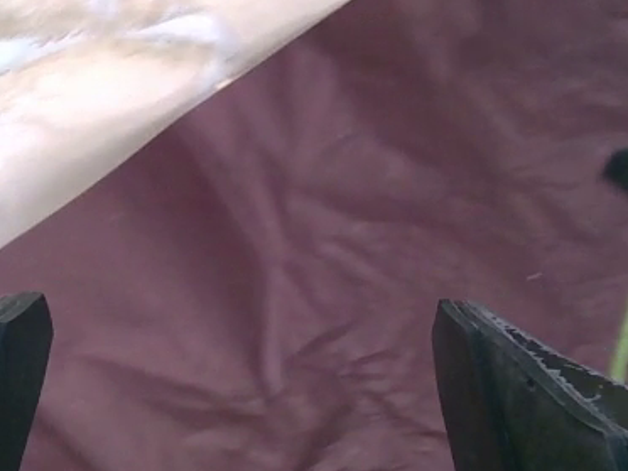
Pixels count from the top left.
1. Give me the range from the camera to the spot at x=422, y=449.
404 millimeters
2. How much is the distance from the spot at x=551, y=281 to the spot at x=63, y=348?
264 millimeters
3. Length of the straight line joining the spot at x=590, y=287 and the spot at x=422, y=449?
133 millimeters
